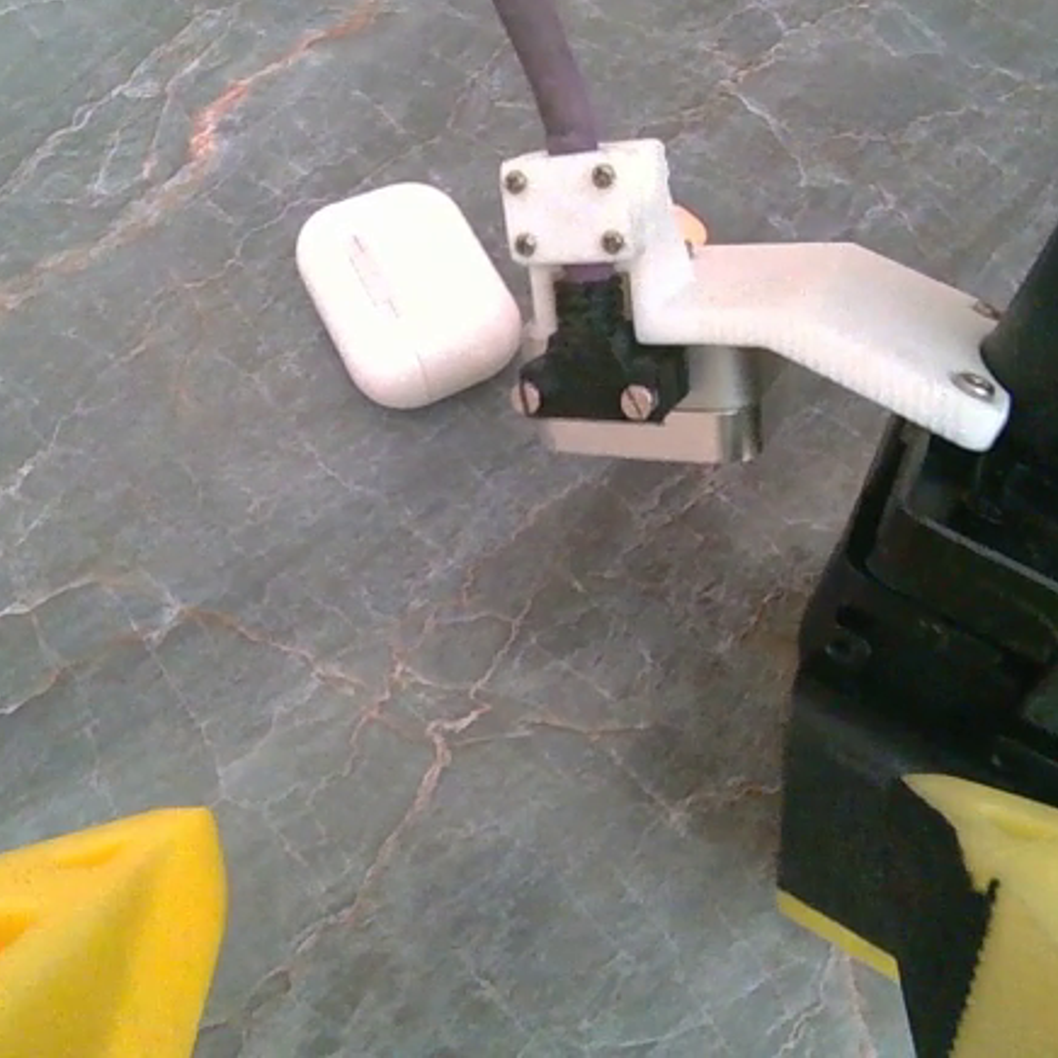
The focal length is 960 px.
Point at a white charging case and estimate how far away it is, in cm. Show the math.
Pixel: (421, 316)
Edge pixels: (328, 332), (486, 252)
Apparent size = sqrt((486 - 328)^2 + (332 - 252)^2) = 177 px
True size ≈ 4.4 cm
Depth = focal length * true size / apparent size = 960 * 4.4 / 177 = 23.9 cm
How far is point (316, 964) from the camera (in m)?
0.187
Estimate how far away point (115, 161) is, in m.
0.267
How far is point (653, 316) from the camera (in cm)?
14.2
